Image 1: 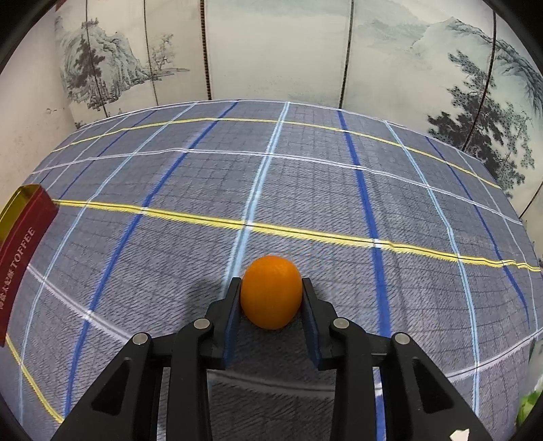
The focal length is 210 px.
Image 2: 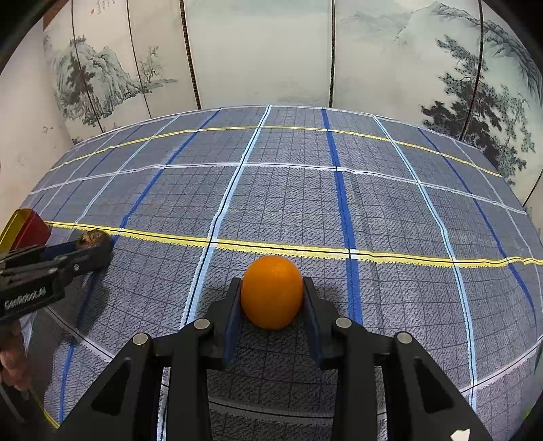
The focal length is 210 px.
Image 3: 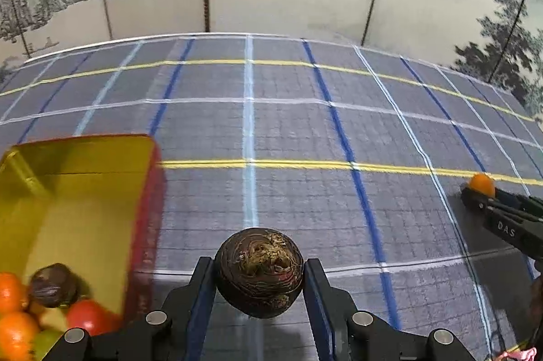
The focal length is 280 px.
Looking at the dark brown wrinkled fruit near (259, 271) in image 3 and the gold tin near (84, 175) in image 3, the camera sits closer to the dark brown wrinkled fruit.
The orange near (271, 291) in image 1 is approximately 3.1 cm in width.
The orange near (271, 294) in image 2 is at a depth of 9.6 cm.
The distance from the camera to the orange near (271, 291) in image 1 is 9.6 cm.
